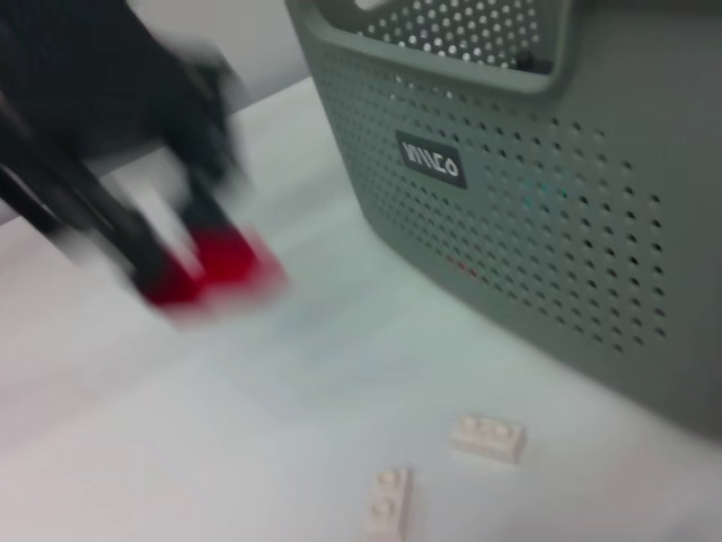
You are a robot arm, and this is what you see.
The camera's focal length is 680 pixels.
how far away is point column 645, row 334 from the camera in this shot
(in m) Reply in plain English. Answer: Point column 645, row 334 sits about 0.272m away.
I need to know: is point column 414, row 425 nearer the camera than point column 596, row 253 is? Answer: no
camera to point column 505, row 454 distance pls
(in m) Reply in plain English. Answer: Close to 0.307m.
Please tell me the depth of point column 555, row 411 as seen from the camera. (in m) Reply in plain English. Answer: Roughly 0.325m from the viewpoint.
